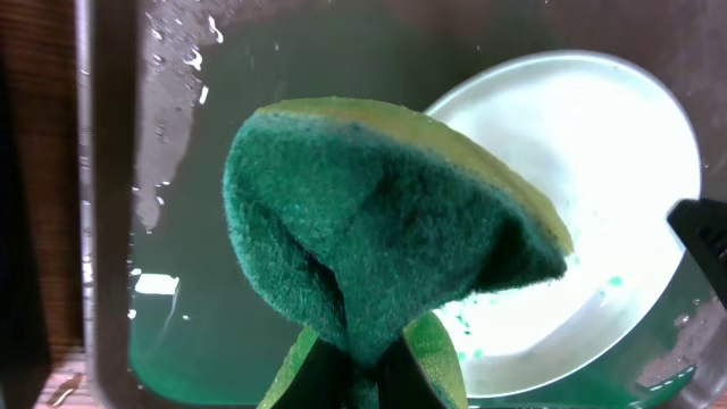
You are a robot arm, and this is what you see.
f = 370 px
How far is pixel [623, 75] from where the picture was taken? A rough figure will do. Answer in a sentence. I'd estimate 7 inches.
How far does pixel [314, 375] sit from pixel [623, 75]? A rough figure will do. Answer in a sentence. I'd say 8 inches.
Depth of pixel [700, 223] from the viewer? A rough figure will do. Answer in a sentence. It's 7 inches away.
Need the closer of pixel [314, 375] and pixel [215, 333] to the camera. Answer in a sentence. Pixel [314, 375] is closer.
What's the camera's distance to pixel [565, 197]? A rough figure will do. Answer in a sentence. It's 8 inches away.
